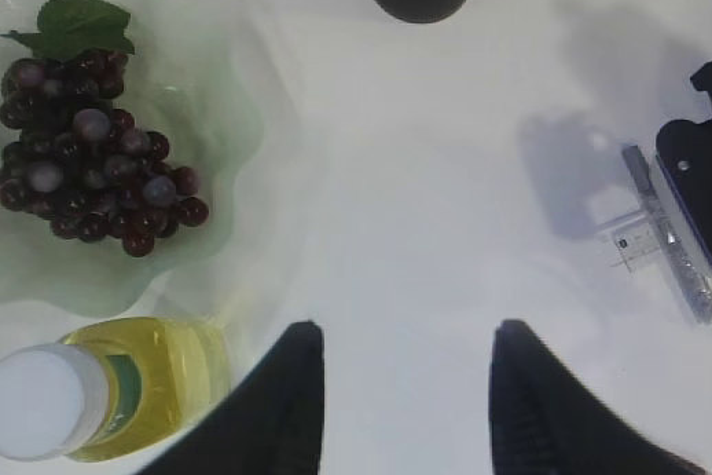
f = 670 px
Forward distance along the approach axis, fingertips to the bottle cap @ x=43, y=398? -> About 9.5 cm
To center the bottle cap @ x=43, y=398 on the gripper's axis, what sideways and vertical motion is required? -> Left: 12.7 cm, down: 8.1 cm
